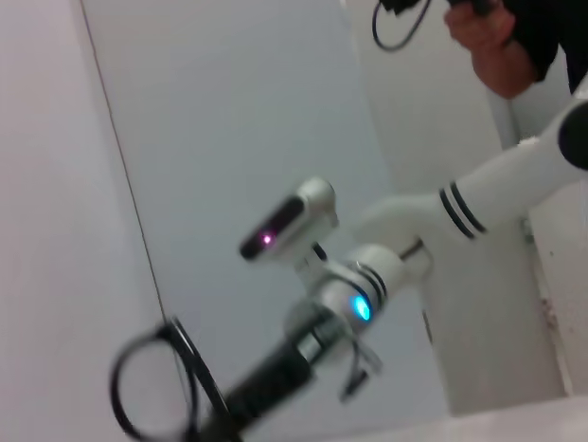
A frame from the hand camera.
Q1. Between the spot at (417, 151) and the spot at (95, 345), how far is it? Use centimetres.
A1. 158

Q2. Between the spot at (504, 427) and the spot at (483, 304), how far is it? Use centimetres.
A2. 142

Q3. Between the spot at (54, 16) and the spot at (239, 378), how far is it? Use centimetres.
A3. 58

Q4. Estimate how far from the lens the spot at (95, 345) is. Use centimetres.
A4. 70

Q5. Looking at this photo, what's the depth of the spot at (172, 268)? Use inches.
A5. 35

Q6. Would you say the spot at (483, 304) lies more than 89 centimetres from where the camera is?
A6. Yes.

